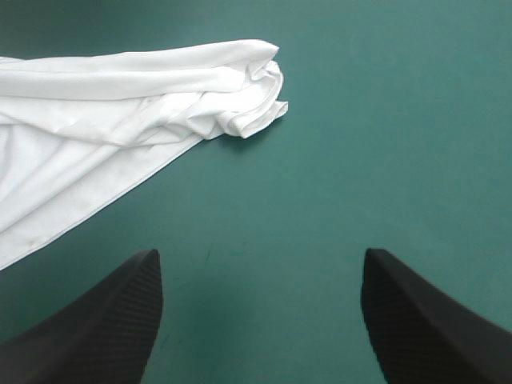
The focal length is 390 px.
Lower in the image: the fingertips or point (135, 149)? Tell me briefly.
In the image, the fingertips appear lower than point (135, 149).

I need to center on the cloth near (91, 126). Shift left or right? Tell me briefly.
Left, I think.

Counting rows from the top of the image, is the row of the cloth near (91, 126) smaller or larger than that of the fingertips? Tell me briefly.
The row number is smaller for the cloth near (91, 126).

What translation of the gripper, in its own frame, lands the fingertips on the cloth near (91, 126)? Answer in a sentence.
It's 171 millimeters left, 26 millimeters down and 298 millimeters forward in the gripper's frame.

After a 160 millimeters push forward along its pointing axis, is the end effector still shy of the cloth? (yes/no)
yes

